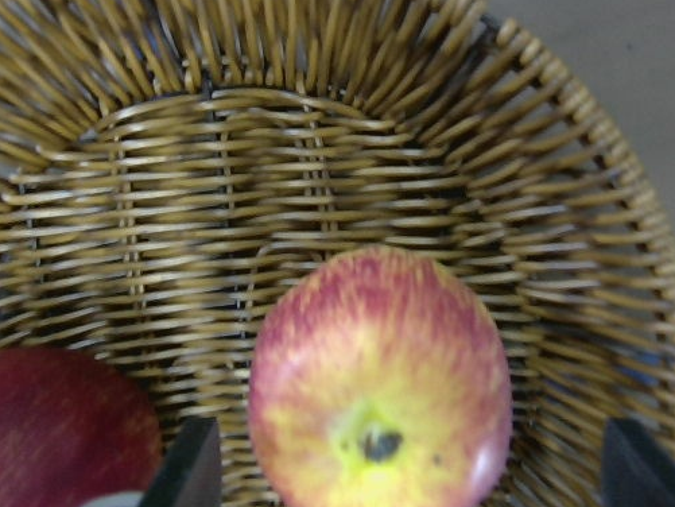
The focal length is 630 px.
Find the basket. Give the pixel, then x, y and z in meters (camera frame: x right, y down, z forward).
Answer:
[315,82], at (-0.007, -0.054, 0.197)

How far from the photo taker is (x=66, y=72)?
19.3 cm

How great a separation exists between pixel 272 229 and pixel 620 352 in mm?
118

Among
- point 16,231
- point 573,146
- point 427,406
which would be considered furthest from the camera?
point 16,231

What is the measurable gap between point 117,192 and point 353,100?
84 mm

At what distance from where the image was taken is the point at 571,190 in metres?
0.188

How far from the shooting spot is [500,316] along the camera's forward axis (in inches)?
8.42

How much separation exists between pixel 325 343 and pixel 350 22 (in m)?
0.091

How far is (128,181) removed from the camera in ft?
0.689

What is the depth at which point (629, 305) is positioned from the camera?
18.6 cm

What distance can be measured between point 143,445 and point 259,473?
5.7 cm

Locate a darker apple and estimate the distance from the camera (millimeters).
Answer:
[24,446], 168 millimeters

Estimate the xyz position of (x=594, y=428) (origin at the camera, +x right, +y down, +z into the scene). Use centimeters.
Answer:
(8.3, 5.6, 20.3)

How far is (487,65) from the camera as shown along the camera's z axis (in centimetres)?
17.6

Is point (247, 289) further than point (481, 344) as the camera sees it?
Yes

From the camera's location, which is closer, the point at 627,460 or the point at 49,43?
the point at 627,460

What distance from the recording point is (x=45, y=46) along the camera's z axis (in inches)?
7.28

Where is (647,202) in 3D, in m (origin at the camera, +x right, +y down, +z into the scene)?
(0.087, -0.014, 0.174)

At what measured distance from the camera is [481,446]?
0.518 ft
